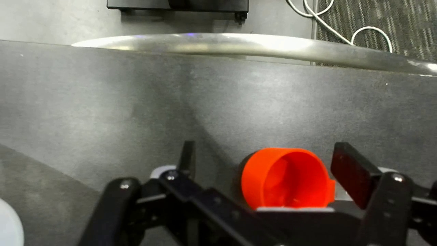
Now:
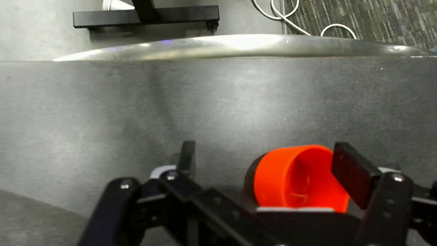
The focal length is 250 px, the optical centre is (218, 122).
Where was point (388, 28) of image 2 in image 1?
[427, 36]
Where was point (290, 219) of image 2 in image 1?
on the gripper
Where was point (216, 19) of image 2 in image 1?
[245, 12]
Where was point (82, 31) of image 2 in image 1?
[115, 12]
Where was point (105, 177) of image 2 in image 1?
[110, 156]
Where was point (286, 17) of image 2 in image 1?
[318, 15]
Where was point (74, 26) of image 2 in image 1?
[107, 6]
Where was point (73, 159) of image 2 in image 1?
[85, 136]
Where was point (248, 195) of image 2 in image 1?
[238, 191]
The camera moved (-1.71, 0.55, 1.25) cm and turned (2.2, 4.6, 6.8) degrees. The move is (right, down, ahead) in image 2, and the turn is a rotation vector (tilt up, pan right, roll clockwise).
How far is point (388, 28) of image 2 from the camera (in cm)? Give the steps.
In image 1: (427, 36)
Lens distortion: small
Corrected for the turn = (427, 36) rotated by (-2.2, -4.6, -6.8) degrees = (383, 30)
Parallax in x = 383 - 388 = -5 px, too small to triangulate
Estimated depth ≈ 122.1 cm
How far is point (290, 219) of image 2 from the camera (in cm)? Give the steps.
In image 1: it moves with the camera, so can't triangulate
Estimated depth ≈ 8.9 cm
